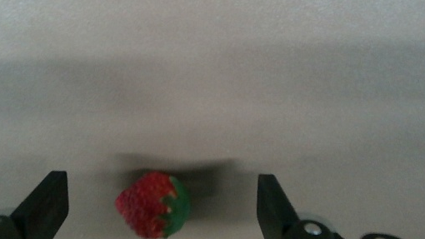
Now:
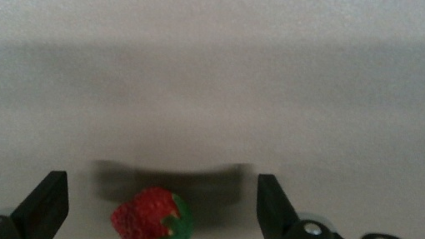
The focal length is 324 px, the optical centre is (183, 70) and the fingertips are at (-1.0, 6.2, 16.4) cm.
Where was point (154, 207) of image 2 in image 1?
[154, 189]
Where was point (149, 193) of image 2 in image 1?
[149, 177]
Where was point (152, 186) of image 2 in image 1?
[152, 172]
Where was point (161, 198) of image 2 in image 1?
[160, 181]
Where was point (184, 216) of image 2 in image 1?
[181, 195]
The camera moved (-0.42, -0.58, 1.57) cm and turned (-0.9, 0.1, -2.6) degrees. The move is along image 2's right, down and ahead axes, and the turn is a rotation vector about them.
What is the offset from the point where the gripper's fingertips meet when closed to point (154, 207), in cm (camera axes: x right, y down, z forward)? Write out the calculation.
Match in image 1: (154, 189)
Lens distortion: small
Corrected for the turn = (154, 189) rotated by (0.9, -0.1, 2.6) degrees = (148, 182)
Disparity in y = 182 - 207 = -25 px
Pixels from centre = 182 - 70 = 112 px
Depth = (focal length * move down - pixels from centre * move ahead) / disparity = (324 * (-0.58) - 112 * 1.57) / (-25) = (-187.92 - 175.84) / (-25) = -363.76 / (-25) = 14.6 cm
Right of the camera = (x - centre x) * depth / focal length = (154 - 183) * 14.6 / 324 = -1.3 cm
Down from the camera = (y - centre y) * depth / focal length = (207 - 70) * 14.6 / 324 = 6.2 cm
From the fingertips = (right, down, depth) - fingertips = (-1.3, 6.2, 14.6) - (-1.0, 6.2, 16.4) = (-0.3, 0.0, -1.8) cm
Between the fingers? yes
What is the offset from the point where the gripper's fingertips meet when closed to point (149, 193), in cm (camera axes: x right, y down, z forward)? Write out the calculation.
Match in image 1: (149, 177)
Lens distortion: small
Corrected for the turn = (149, 177) rotated by (0.9, -0.1, 2.6) degrees = (144, 170)
Disparity in y = 170 - 193 = -23 px
Pixels from centre = 170 - 70 = 100 px
Depth = (focal length * move down - pixels from centre * move ahead) / disparity = (324 * (-0.58) - 100 * 1.57) / (-23) = (-187.92 - 157) / (-23) = -344.92 / (-23) = 15.0 cm
Right of the camera = (x - centre x) * depth / focal length = (149 - 183) * 15.0 / 324 = -1.6 cm
Down from the camera = (y - centre y) * depth / focal length = (193 - 70) * 15.0 / 324 = 5.7 cm
From the fingertips = (right, down, depth) - fingertips = (-1.6, 5.7, 15.0) - (-1.0, 6.2, 16.4) = (-0.6, -0.5, -1.4) cm
Between the fingers? yes
